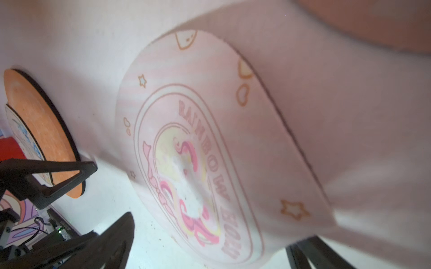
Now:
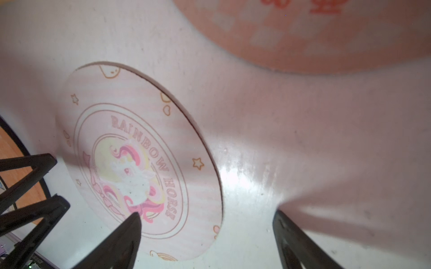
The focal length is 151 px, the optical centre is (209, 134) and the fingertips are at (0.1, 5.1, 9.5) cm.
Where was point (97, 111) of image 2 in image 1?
[166, 95]
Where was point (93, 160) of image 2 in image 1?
[153, 151]
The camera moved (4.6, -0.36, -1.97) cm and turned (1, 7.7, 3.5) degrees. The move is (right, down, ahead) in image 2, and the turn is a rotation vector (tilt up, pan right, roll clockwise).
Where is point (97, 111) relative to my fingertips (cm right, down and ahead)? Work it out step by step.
In image 1: (166, 95)
Lens distortion: small
Without the rotation = (166, 95) rotated by (-1, -7.7, -3.5) degrees = (141, 99)
Parallax in x = 141 - 97 = 44 px
Pixels from centre = 141 - 209 = -68 px
Depth = (focal length · move right - pixels from centre · move ahead) / parallax = (151 · 4.6 - (-68) · (-1.97)) / 44 = (694.6 - 133.96) / 44 = 560.64 / 44 = 12.7 cm
Right of the camera = (x - centre x) · depth / focal length = (97 - 209) · 12.7 / 151 = -9.4 cm
Down from the camera = (y - centre y) · depth / focal length = (111 - 134) · 12.7 / 151 = -1.9 cm
From the fingertips = (right, down, depth) - fingertips = (-9.4, -1.9, 12.7) - (0.1, 5.1, 9.5) = (-9.5, -7.0, 3.2) cm
Is that point where the fingertips would close? no
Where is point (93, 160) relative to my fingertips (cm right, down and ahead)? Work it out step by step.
In image 1: (153, 151)
Lens distortion: small
Without the rotation = (153, 151) rotated by (-1, -7.7, -3.5) degrees = (130, 159)
Parallax in x = 130 - 93 = 37 px
Pixels from centre = 130 - 209 = -79 px
Depth = (focal length · move right - pixels from centre · move ahead) / parallax = (151 · 4.6 - (-79) · (-1.97)) / 37 = (694.6 - 155.63) / 37 = 538.97 / 37 = 14.6 cm
Right of the camera = (x - centre x) · depth / focal length = (93 - 209) · 14.6 / 151 = -11.2 cm
Down from the camera = (y - centre y) · depth / focal length = (160 - 134) · 14.6 / 151 = 2.5 cm
From the fingertips = (right, down, depth) - fingertips = (-11.2, 2.5, 14.6) - (0.1, 5.1, 9.5) = (-11.3, -2.6, 5.1) cm
Is that point where the fingertips would close? no
